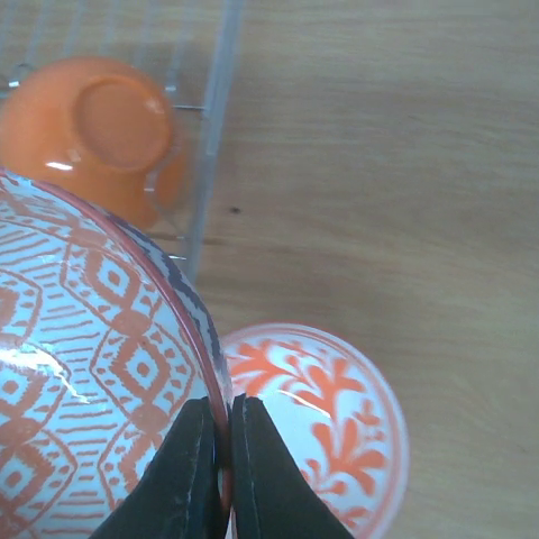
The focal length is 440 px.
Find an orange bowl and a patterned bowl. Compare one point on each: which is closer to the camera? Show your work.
Orange bowl: at (89, 128), depth ≈ 22.5 cm
Patterned bowl: at (38, 345), depth ≈ 14.4 cm
Compare the depths: 14.4 < 22.5
Closer: patterned bowl
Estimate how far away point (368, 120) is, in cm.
32.0
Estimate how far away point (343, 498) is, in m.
0.22
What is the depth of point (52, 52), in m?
0.37
